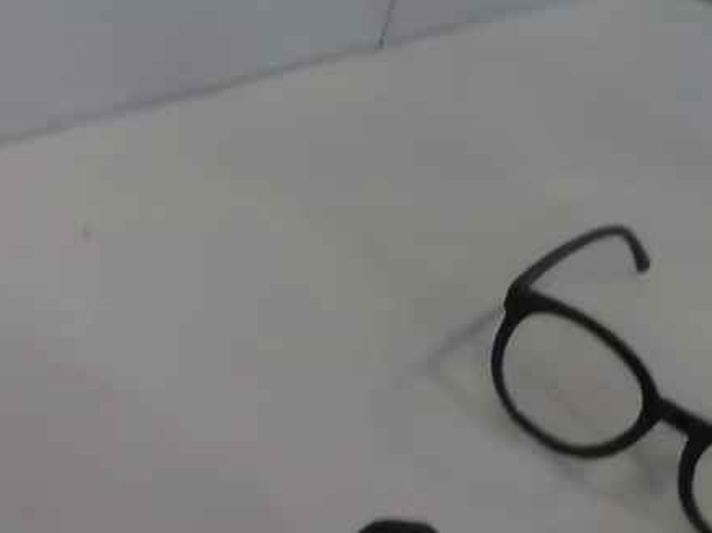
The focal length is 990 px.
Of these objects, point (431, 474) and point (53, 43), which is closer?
point (431, 474)

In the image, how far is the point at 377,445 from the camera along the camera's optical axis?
13.42 inches

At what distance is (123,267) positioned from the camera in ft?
1.26

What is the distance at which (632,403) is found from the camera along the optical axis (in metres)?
0.40

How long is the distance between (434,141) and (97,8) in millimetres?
189

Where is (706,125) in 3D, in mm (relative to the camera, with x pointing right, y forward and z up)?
(222, 644, 90)

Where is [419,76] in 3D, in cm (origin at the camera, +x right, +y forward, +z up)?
(3.8, 59.7, 11.3)

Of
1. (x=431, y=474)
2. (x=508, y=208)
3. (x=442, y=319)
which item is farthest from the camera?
(x=508, y=208)

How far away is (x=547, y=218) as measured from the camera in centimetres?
49.9

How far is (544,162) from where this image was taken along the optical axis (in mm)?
546

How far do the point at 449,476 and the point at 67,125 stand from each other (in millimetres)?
240

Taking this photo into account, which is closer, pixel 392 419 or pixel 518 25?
pixel 392 419

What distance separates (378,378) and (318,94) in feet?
0.74

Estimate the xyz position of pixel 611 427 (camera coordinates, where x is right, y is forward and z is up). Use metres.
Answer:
(0.097, 0.380, -0.062)

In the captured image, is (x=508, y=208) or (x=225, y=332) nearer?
(x=225, y=332)

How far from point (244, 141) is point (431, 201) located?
0.10m

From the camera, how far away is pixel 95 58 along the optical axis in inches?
17.54

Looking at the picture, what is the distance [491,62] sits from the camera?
64.0cm

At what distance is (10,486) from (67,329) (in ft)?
0.24

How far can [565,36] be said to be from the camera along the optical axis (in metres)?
0.71

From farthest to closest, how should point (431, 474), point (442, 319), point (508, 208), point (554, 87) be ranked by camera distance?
point (554, 87)
point (508, 208)
point (442, 319)
point (431, 474)

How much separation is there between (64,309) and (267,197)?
0.12 metres

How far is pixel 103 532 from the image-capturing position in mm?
285
